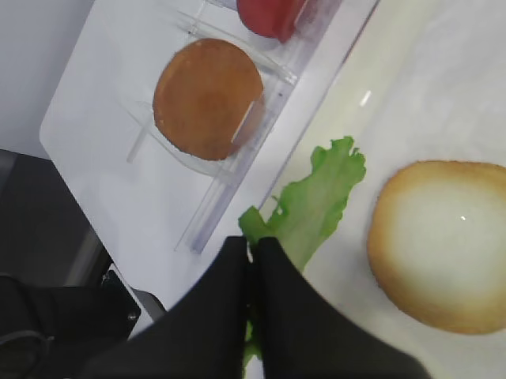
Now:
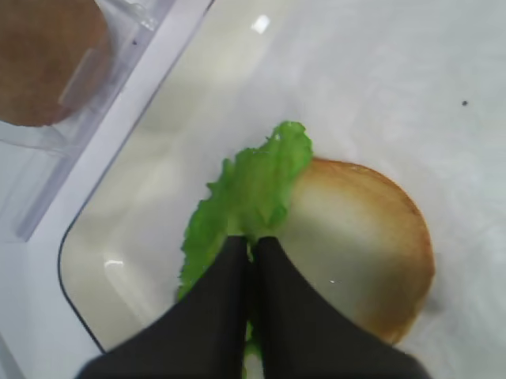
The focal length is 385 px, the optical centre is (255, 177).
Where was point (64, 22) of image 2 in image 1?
[238, 84]
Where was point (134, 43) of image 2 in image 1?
[279, 94]
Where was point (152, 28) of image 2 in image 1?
[293, 82]
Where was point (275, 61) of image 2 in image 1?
[401, 92]
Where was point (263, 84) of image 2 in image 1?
[392, 111]
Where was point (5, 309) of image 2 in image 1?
hidden
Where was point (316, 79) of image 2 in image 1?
[439, 101]
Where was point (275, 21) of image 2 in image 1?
[398, 63]
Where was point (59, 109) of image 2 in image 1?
[230, 147]
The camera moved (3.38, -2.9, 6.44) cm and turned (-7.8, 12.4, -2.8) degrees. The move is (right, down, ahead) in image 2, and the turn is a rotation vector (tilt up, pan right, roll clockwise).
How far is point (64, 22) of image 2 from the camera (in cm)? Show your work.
Match in image 1: (238, 84)
Lens distortion: small
Without the rotation = (238, 84) rotated by (7.8, -12.4, 2.8) degrees = (156, 19)
Shift in x = 156 - 64 = 92 px
Pixels from centre = 156 - 255 = -99 px
Depth = (focal length * move right - pixels from centre * move ahead) / shift = (385 * 3.38 - (-99) * 6.44) / 92 = (1301.3 - (-637.56)) / 92 = 1938.86 / 92 = 21.1 cm
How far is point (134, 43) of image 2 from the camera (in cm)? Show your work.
Match in image 1: (279, 94)
Lens distortion: small
Without the rotation = (279, 94) rotated by (7.8, -12.4, 2.8) degrees = (200, 35)
Shift in x = 200 - 134 = 66 px
Pixels from centre = 200 - 255 = -55 px
Depth = (focal length * move right - pixels from centre * move ahead) / shift = (385 * 3.38 - (-55) * 6.44) / 66 = (1301.3 - (-354.2)) / 66 = 1655.5 / 66 = 25.1 cm
